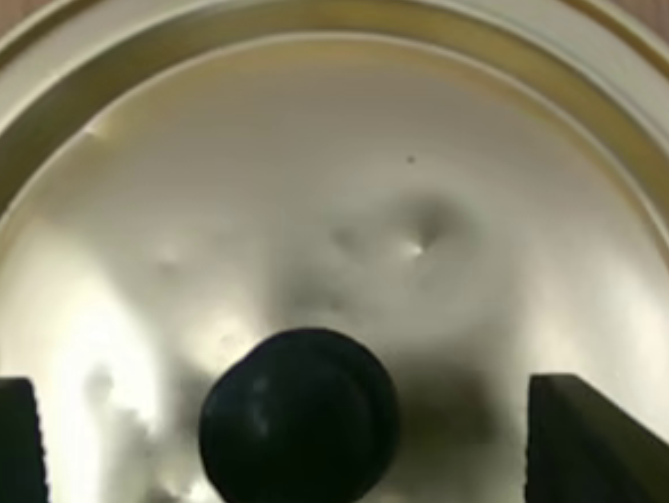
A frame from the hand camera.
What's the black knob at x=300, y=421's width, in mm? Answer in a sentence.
The black knob at x=300, y=421 measures 31 millimeters across.
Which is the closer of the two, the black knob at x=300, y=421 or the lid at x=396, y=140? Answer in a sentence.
Comparing the black knob at x=300, y=421 and the lid at x=396, y=140, the smaller distance from the camera belongs to the black knob.
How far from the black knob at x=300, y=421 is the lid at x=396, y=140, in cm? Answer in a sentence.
From the lid at x=396, y=140 to the black knob at x=300, y=421 it is 5.3 centimeters.
